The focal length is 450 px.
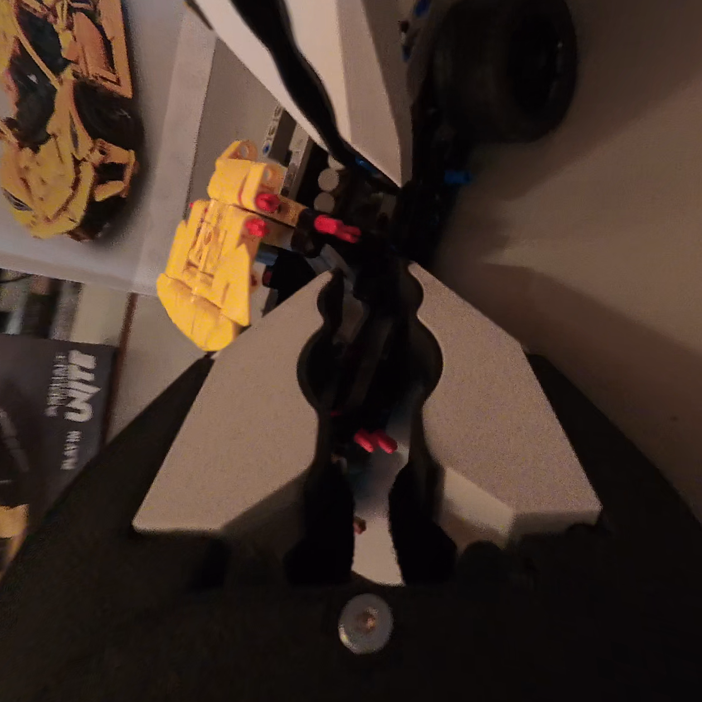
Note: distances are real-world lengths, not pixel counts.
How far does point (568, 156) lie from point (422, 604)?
13.5cm

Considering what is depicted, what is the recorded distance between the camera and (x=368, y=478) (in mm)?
180

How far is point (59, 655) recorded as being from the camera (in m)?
0.056

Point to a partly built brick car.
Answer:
[351, 222]

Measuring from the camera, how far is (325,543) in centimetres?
18.3

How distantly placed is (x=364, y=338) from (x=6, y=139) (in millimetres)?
279

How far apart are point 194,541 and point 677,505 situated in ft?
0.228

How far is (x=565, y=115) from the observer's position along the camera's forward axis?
0.437 feet

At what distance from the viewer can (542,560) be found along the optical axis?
0.201 ft

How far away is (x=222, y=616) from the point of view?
0.178 feet

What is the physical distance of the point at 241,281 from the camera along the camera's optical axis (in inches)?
5.32

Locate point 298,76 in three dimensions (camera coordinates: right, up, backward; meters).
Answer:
(-0.014, 0.079, -0.123)

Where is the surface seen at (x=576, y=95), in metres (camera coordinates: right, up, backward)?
(0.073, 0.083, -0.133)

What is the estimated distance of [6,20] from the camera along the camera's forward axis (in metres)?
0.273
